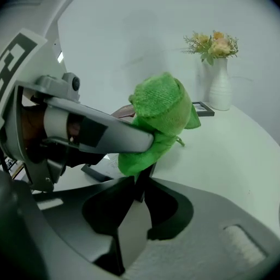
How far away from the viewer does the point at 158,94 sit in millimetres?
65

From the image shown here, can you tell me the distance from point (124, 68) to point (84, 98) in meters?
0.49

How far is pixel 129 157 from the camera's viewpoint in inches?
4.42

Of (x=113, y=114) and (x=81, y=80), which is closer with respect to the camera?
(x=113, y=114)

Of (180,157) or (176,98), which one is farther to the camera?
(180,157)

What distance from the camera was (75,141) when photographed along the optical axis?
0.220 ft

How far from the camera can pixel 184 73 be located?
318 mm

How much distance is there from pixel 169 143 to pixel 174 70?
17.13 inches

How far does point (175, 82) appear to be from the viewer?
0.210 ft

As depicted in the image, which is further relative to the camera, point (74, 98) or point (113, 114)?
point (113, 114)

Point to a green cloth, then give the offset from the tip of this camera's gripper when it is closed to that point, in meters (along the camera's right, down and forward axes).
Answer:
(160, 109), offset (0.025, -0.076, -0.041)

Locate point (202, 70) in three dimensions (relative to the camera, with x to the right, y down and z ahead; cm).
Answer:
(30.8, -33.9, 27.0)

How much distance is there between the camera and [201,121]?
0.724 ft

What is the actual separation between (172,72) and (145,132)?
442 millimetres

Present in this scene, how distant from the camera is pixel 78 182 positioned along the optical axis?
0.473 ft

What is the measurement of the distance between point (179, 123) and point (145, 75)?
18.17 inches

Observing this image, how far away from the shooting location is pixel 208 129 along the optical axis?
7.11 inches

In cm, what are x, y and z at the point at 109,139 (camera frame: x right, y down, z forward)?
(-2.9, -0.1, 7.7)
